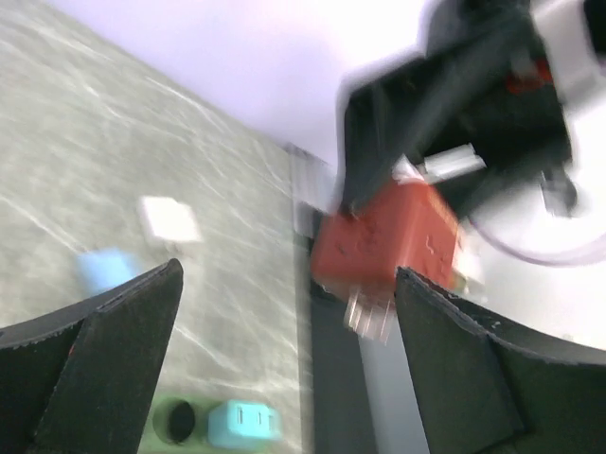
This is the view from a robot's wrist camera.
(1) Checking: how far is pixel (171, 132) from my camera right now?
Solution: About 58.5 centimeters
(2) Does pixel (497, 264) sit beyond the 200 centimeters mark from the camera?
Solution: No
(3) What's the camera depth reading for pixel (195, 66)?
Solution: About 68.6 centimeters
(4) Is pixel (507, 408) set back farther from the camera than pixel (72, 173)?
Solution: No
(5) depth check: pixel (539, 69) beyond pixel (130, 90)?
Solution: No
(6) What distance separates pixel (507, 408) from pixel (497, 264)?
Solution: About 107.1 centimeters
